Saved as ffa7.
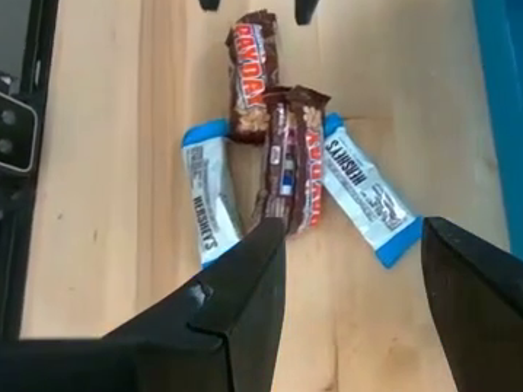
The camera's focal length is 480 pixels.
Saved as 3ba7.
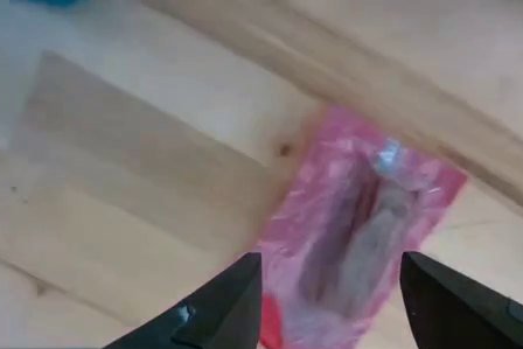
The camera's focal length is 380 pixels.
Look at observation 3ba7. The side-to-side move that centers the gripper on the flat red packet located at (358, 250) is one centimetre right.
